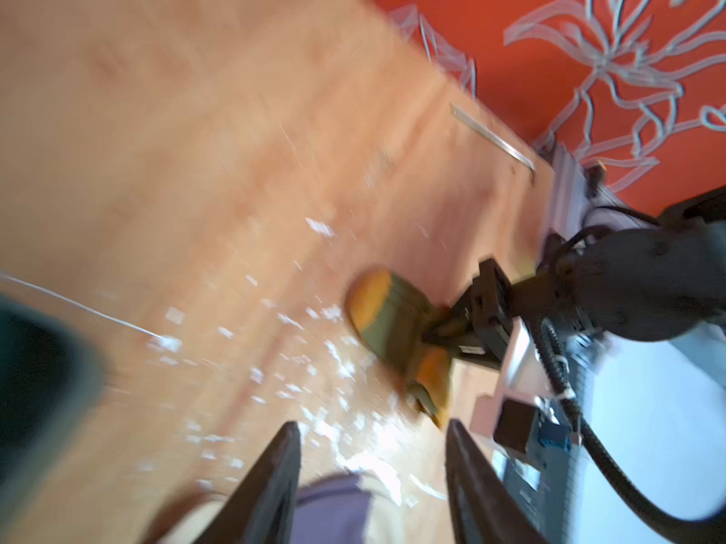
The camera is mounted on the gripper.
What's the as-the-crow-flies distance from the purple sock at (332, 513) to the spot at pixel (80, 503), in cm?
17.8 centimeters
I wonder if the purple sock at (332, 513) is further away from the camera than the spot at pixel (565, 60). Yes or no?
no
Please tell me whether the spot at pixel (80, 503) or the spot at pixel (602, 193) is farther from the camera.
the spot at pixel (602, 193)
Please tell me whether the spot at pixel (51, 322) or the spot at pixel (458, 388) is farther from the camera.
the spot at pixel (458, 388)
